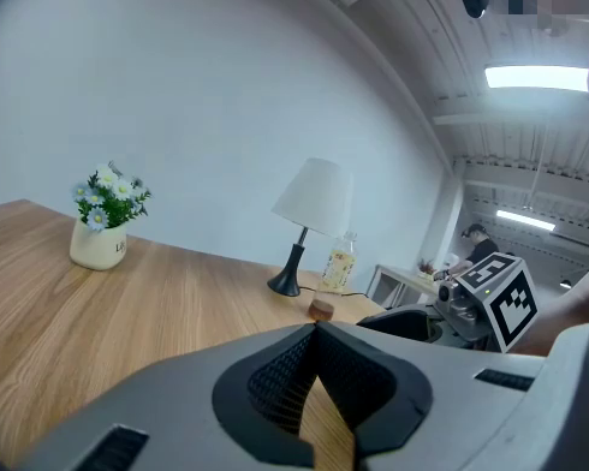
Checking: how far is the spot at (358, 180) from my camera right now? Around 1.40 meters.
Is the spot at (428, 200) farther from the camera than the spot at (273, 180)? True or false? True
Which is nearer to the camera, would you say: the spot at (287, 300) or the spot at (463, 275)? The spot at (463, 275) is closest.
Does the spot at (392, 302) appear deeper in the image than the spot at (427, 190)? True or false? True
